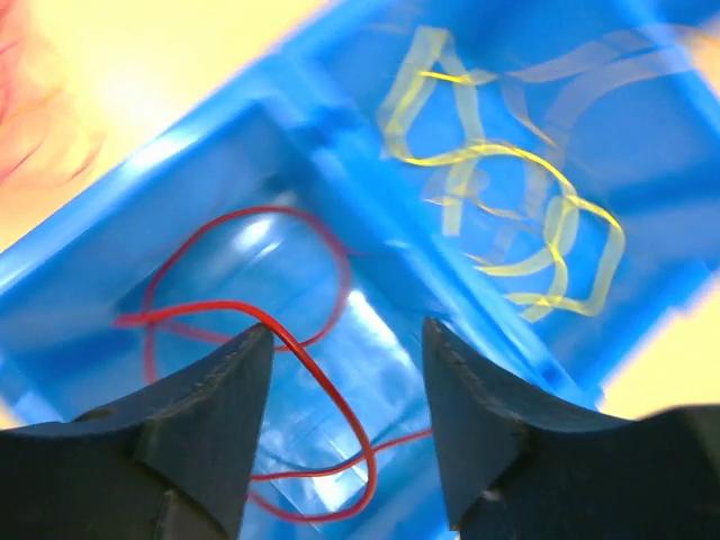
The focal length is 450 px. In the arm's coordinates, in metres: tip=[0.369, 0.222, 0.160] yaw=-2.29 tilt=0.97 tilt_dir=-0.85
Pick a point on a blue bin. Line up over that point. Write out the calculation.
Blue bin: at (294, 134)
Going straight down, the gripper lands at: (317, 322)
Error right in the image ≈ -0.017 m
Error up in the image ≈ 0.074 m
Image right, in the arm's axes = (cos(yaw), sin(yaw)) = (cos(-2.29), sin(-2.29)) = (-0.659, -0.752)
Image up, in the arm's axes = (-sin(yaw), cos(yaw)) = (0.752, -0.659)
Move = error right * image right + error up * image up = -0.017 * (-0.659, -0.752) + 0.074 * (0.752, -0.659) = (0.067, -0.036) m
Goal = tip + move = (0.369, 0.222) + (0.067, -0.036) = (0.436, 0.186) m
Distance to move = sqrt(0.067^2 + (-0.036)^2) = 0.076 m
Already lined up (within 0.02 m)? 0.076 >= 0.02, so no
